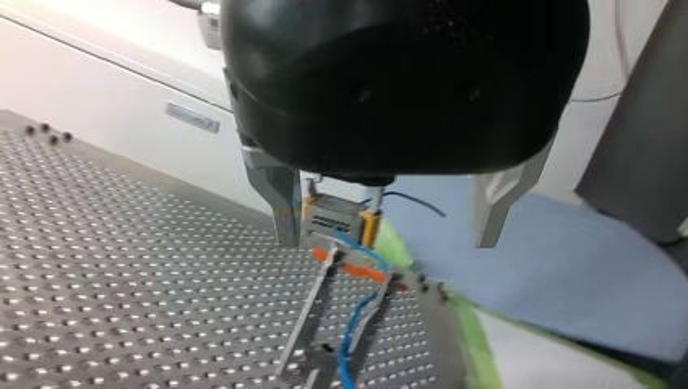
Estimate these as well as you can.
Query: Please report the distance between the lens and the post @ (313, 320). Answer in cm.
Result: 19.8
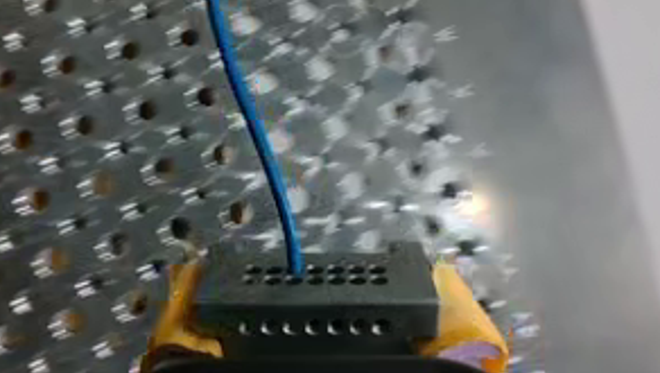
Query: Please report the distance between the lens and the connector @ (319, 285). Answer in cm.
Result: 11.4
